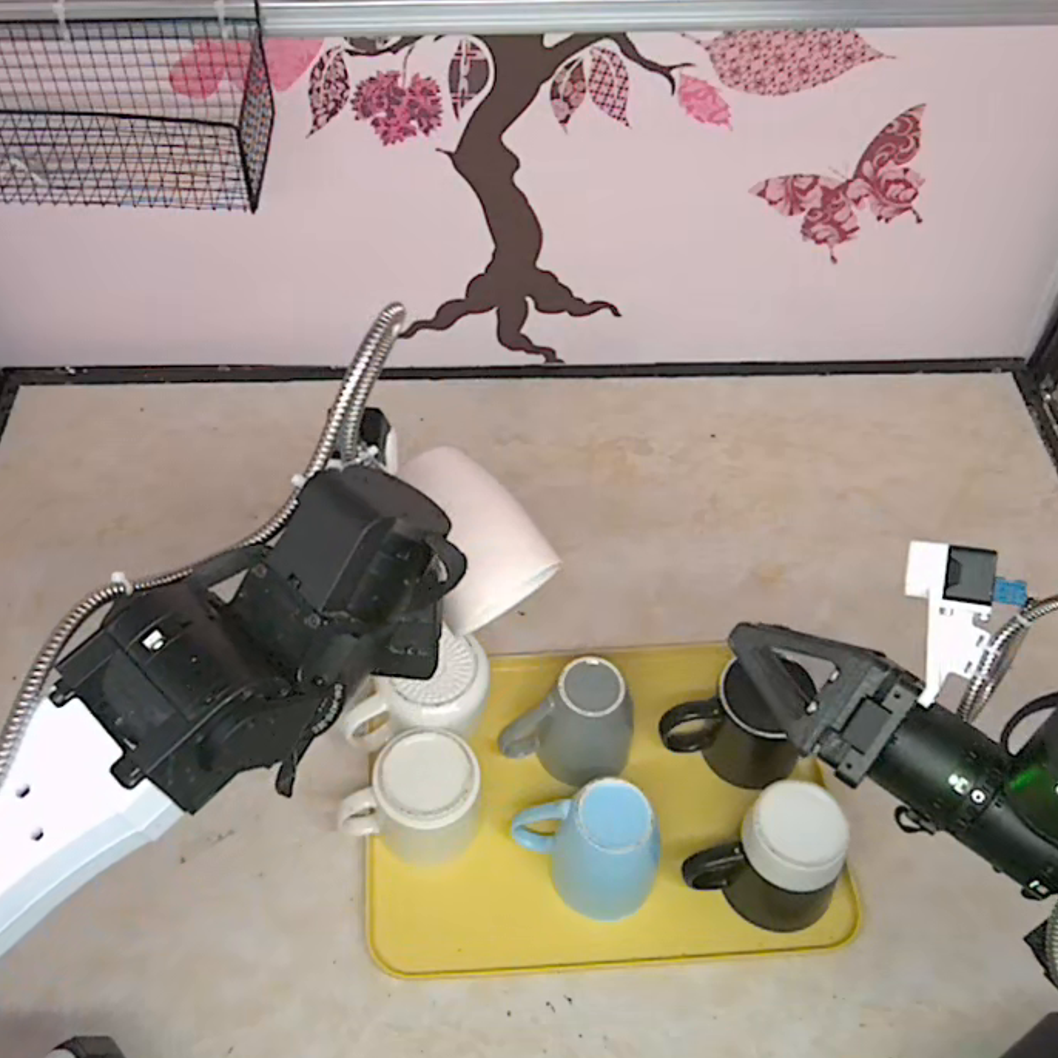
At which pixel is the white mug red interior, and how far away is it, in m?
(421, 784), 0.851 m
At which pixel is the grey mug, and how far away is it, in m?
(579, 736), 0.880 m
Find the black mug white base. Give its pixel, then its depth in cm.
(788, 859), 78.9 cm
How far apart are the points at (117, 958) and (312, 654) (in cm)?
50.5
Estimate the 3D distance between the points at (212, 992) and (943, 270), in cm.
99.5
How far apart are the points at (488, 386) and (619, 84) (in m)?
0.35
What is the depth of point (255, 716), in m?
0.45
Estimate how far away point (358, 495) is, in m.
0.49
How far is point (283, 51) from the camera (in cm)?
99.5
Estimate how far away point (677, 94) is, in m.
1.05
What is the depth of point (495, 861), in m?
0.90
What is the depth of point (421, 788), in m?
0.85
